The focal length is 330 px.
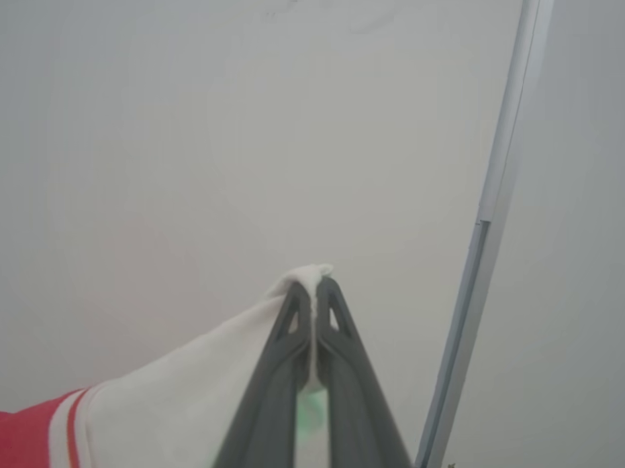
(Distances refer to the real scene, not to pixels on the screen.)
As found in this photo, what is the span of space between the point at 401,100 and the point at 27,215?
0.425 meters

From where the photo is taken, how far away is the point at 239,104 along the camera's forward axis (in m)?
0.343

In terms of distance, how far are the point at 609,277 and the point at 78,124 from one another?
67.8 cm

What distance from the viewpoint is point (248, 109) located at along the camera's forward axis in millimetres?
344

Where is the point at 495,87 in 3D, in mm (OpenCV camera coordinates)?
(215, -173, 387)

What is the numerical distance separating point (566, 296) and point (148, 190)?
0.542 metres

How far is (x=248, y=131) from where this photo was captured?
0.347m

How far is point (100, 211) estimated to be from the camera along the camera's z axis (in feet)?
1.162

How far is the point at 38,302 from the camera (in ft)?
1.196

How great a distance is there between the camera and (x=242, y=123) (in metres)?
0.346

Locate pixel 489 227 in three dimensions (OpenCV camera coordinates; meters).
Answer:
(0.212, -0.007, 0.400)

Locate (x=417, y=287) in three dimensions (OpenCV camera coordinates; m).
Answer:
(0.121, 0.063, 0.383)

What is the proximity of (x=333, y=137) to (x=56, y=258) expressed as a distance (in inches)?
13.17

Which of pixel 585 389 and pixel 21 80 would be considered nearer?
pixel 21 80

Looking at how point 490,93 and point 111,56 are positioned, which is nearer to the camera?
point 111,56

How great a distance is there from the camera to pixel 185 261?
0.367 m

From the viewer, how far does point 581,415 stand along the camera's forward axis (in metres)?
0.475

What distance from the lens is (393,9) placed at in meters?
0.334

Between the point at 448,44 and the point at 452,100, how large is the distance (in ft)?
0.186

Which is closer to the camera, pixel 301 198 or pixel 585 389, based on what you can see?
pixel 301 198

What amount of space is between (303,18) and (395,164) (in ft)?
0.582
